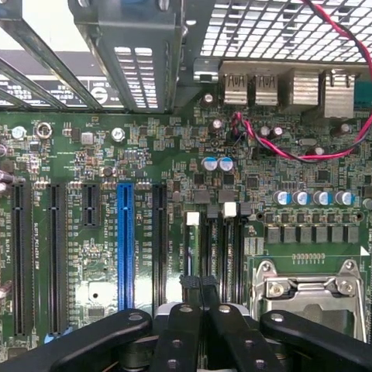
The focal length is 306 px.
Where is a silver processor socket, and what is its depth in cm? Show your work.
Position in the image: (311, 299)
Edges: (251, 299), (364, 299)
Size in the image = 364 − 251 = 113 px
Actual size ≈ 7.6 cm
Distance = focal length × actual size ÷ size in the image = 306 × 7.6 ÷ 113 = 20.6 cm
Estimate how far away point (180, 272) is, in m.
0.19
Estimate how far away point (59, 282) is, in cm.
18.2
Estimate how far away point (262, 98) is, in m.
0.17
